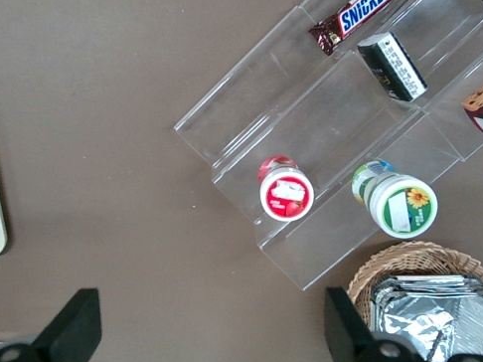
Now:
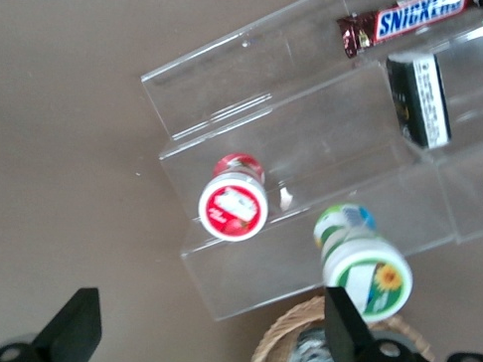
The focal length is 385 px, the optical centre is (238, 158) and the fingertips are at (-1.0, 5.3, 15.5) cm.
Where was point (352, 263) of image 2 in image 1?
[388, 197]
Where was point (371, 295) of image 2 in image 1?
[410, 215]
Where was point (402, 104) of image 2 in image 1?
[382, 75]
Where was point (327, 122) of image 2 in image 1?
[331, 109]
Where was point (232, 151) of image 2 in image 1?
[265, 158]
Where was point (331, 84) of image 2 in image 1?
[323, 79]
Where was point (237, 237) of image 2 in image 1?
[297, 215]
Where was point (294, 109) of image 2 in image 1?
[302, 108]
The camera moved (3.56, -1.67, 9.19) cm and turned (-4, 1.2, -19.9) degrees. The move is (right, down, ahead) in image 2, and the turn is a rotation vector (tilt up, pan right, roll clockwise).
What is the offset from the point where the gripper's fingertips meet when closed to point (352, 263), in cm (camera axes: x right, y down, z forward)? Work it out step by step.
Same point in image 1: (388, 197)
Lens distortion: small
With the camera's turn undone = (388, 197) rotated by (4, -1.2, 19.9) degrees = (360, 217)
Disparity in y = 217 - 263 = -46 px
Pixels from centre = 217 - 158 = 59 px
Depth = (focal length · move down - pixels from centre · move ahead) / disparity = (385 · (-1.67) - 59 · 9.19) / (-46) = (-642.95 - 542.21) / (-46) = -1185.16 / (-46) = 25.8 cm
Right of the camera = (x - centre x) · depth / focal length = (352 - 238) · 25.8 / 385 = 7.6 cm
Down from the camera = (y - centre y) · depth / focal length = (263 - 158) · 25.8 / 385 = 7.0 cm
From the fingertips = (right, down, depth) - fingertips = (7.6, 7.0, 25.8) - (-1.0, 5.3, 15.5) = (8.6, 1.7, 10.3) cm
Would closing now pinch that exact spot? no
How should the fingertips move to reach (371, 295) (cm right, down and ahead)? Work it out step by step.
Same point in image 1: (410, 215)
Lens distortion: small
With the camera's turn undone = (410, 215) rotated by (4, -1.2, 19.9) degrees = (374, 240)
Disparity in y = 240 - 295 = -55 px
Pixels from centre = 240 - 158 = 82 px
Depth = (focal length · move down - pixels from centre · move ahead) / disparity = (385 · (-1.67) - 82 · 9.19) / (-55) = (-642.95 - 753.58) / (-55) = -1396.53 / (-55) = 25.4 cm
Right of the camera ≈ 8.9 cm
Down from the camera ≈ 9.2 cm
From the fingertips = (right, down, depth) - fingertips = (8.9, 9.2, 25.4) - (-1.0, 5.3, 15.5) = (9.9, 3.9, 9.9) cm
Would closing now pinch that exact spot? no
